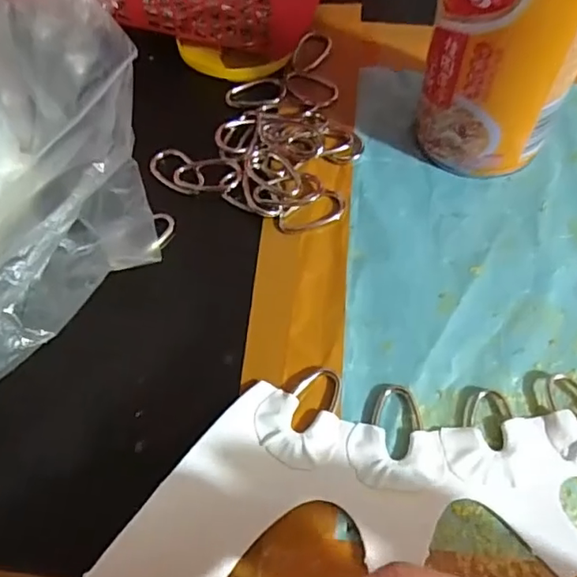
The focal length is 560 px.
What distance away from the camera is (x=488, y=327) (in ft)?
0.78

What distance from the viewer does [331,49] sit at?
33.1cm

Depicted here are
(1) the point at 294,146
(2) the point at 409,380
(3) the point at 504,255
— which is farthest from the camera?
(1) the point at 294,146

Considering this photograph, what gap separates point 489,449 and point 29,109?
0.25 meters

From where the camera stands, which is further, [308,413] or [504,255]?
[504,255]

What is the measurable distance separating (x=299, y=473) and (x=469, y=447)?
6.4cm

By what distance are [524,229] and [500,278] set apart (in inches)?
1.18

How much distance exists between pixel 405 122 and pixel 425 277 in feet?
0.32

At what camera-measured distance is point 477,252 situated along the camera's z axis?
0.26 meters

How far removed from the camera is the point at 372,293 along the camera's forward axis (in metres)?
0.25

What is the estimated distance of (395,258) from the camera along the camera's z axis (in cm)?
25.6

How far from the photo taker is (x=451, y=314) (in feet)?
0.79

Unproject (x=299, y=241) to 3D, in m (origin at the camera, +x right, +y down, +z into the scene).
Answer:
(0.005, -0.022, 0.266)

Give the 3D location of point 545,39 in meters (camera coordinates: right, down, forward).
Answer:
(0.097, -0.094, 0.212)

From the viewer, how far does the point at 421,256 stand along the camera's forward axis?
10.07 inches

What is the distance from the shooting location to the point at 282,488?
20.8cm

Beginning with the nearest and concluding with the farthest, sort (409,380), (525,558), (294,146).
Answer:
(525,558), (409,380), (294,146)

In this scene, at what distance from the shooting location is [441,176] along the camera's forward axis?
0.917 feet

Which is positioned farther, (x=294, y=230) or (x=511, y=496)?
(x=294, y=230)

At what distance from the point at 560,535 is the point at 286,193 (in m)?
0.18

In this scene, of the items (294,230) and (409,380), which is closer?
(409,380)

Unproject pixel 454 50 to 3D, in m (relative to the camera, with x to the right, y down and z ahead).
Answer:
(0.068, -0.098, 0.230)

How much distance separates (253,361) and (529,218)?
0.14 m
